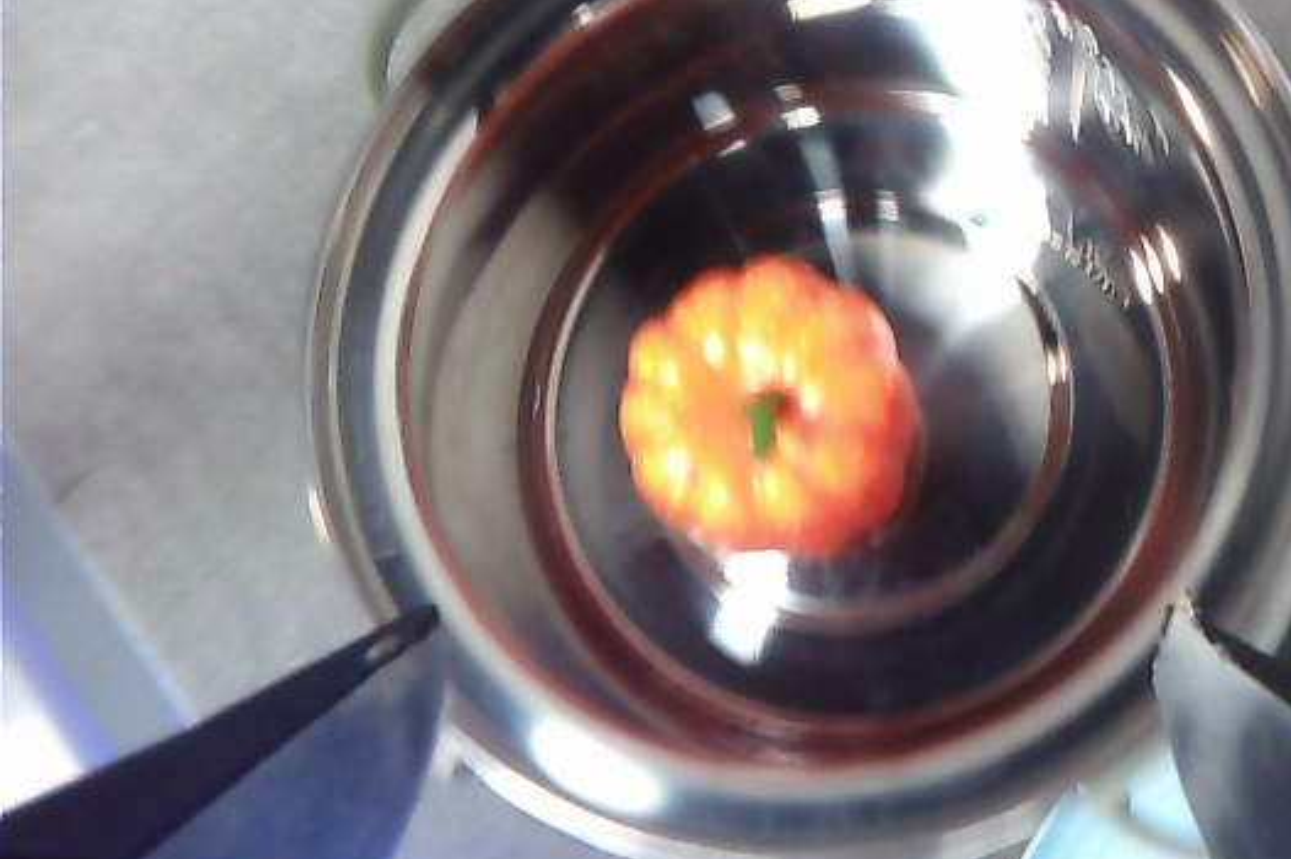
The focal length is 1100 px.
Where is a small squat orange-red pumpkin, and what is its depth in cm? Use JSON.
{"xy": [766, 398], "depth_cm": 27.3}
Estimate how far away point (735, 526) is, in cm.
27.5
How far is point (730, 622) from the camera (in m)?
0.326
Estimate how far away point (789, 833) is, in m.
0.224
